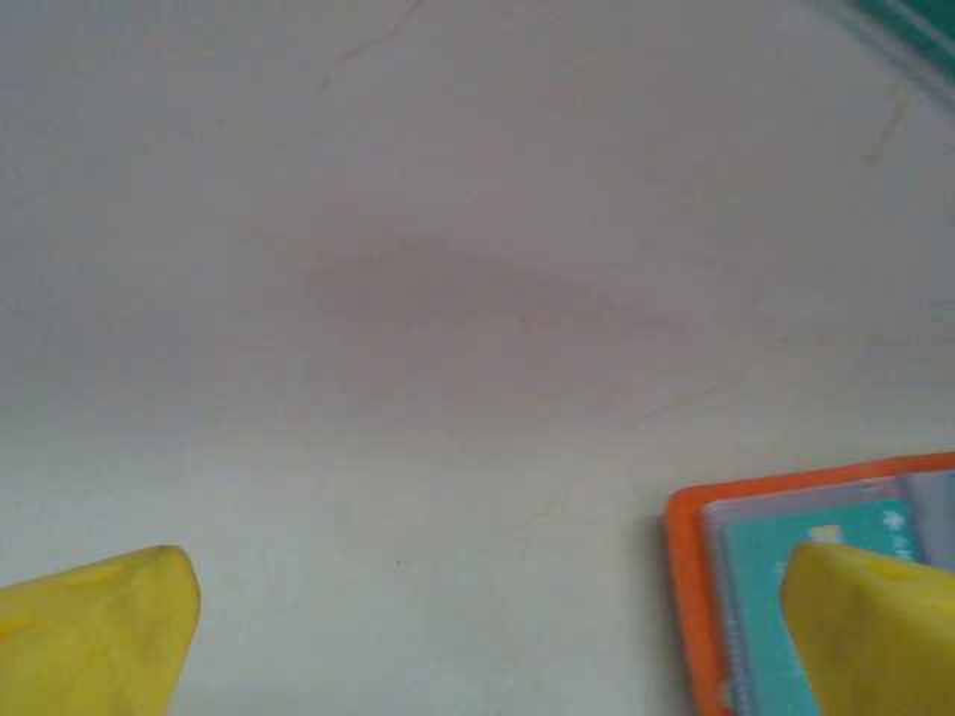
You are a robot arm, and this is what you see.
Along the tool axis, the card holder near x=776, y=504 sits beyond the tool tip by 5.3 cm.
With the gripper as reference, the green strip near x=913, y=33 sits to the right.
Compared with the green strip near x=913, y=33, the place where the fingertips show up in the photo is lower.
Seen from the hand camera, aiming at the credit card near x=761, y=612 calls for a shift down.
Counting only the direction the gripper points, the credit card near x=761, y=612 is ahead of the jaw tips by 3.4 cm.
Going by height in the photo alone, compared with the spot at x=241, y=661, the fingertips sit higher.
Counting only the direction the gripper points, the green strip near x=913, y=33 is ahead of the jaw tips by 15.5 cm.
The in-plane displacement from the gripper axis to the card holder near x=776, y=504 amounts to 7.7 cm to the right and 3.0 cm down.
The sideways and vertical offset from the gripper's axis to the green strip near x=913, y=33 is 14.3 cm to the right and 8.5 cm up.
